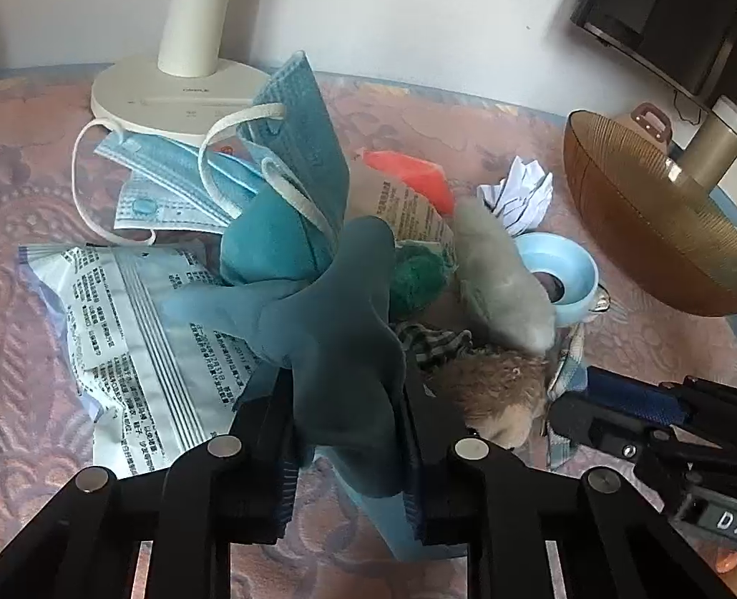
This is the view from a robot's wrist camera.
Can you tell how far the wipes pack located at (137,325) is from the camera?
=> 13.2 cm.
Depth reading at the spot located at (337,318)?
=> 10.4 cm.
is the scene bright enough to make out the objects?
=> yes, decent indoor light
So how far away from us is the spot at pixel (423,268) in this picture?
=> 16.6 cm.
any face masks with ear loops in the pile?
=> yes, blue ones
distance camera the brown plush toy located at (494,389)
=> 15.1 cm.
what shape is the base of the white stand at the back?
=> It's a round, flat disc.
